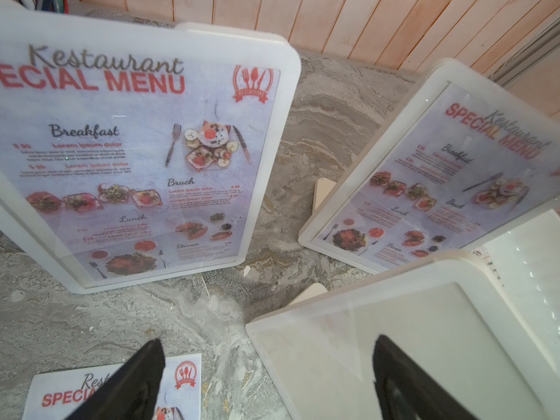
gripper-frame offset to the white plastic menu holder seen at x=109, y=129, in mm? Digits only. Count right and down and forward as positive. (-76, -69, 57)
